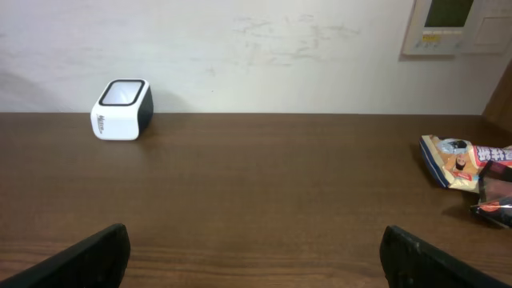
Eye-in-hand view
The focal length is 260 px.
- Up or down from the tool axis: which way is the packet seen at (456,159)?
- down
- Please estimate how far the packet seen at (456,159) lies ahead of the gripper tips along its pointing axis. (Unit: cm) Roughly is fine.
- 28 centimetres
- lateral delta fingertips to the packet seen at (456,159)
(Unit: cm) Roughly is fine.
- right 31 centimetres
